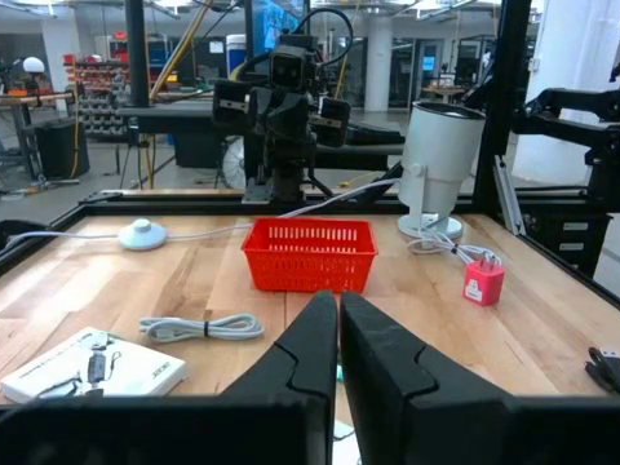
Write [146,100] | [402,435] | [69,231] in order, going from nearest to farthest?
1. [402,435]
2. [69,231]
3. [146,100]

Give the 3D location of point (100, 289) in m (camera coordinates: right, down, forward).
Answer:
(-0.259, 0.071, 0.506)

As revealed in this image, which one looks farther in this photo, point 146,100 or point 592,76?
point 592,76

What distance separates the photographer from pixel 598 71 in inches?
118.21

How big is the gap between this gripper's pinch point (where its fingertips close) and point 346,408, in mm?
264

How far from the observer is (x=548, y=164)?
3.08 m

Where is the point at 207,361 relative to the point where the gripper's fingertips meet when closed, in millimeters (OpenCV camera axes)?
(-105, 102, 284)

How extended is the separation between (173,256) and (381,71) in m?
3.41

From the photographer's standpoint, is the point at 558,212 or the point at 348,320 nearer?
the point at 348,320

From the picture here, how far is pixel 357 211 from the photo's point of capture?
777mm

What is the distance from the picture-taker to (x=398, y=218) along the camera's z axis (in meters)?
0.76

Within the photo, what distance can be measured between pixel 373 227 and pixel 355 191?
0.282 feet

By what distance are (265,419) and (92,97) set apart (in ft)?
13.43

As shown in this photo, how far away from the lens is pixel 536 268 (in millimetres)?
581

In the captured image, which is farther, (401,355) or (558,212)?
(558,212)

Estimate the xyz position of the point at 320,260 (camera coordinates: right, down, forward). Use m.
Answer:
(0.012, 0.032, 0.492)

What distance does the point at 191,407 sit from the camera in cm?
3.4

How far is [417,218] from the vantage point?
67.9cm

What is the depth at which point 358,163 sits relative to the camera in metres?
1.03

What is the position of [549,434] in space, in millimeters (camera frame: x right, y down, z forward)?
(20, 17, 36)

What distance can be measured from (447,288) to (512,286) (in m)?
0.09

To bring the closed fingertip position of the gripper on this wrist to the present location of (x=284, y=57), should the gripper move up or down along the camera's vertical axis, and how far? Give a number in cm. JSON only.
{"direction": "up", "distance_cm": 24.7}

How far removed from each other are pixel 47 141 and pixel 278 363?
150.34 inches

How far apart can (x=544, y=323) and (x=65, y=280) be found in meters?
0.57

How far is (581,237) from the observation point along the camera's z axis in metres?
0.79

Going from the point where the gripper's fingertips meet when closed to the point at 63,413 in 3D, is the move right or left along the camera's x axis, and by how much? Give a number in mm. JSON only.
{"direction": "left", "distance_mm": 28}

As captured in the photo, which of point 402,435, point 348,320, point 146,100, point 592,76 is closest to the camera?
point 402,435
